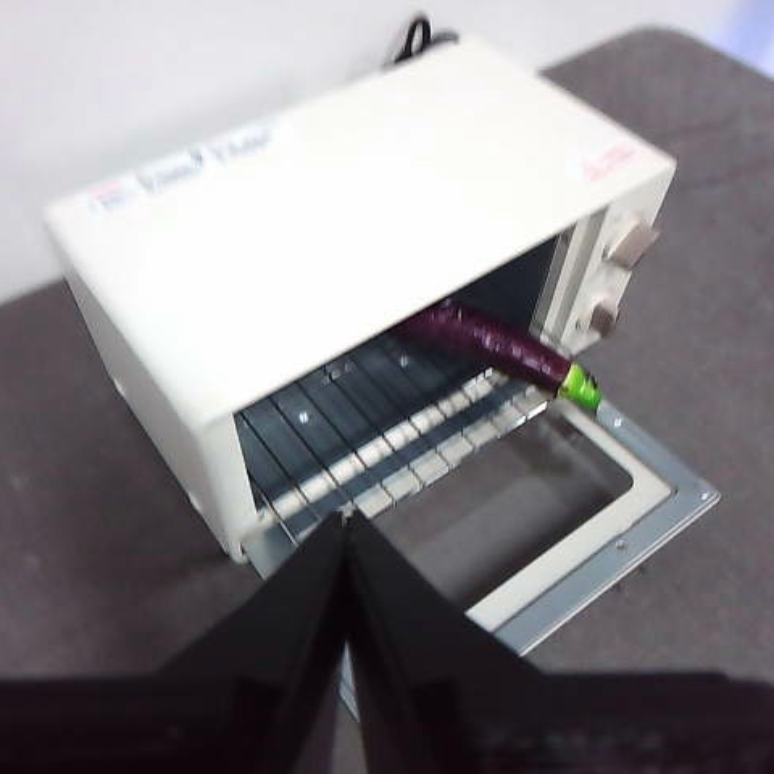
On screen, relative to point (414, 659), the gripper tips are higher.
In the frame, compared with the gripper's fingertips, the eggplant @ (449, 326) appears higher.
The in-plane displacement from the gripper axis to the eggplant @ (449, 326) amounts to 7 centimetres to the right and 7 centimetres down.
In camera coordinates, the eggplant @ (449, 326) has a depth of 52 centimetres.
